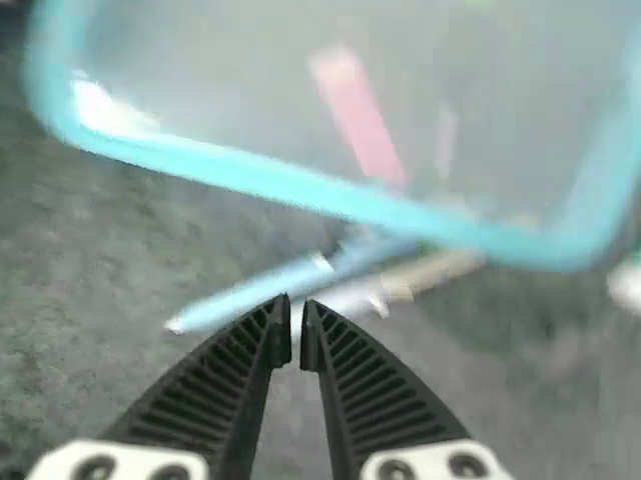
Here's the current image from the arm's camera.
Operator: Is there a blue pen in view?
Robot: Yes.
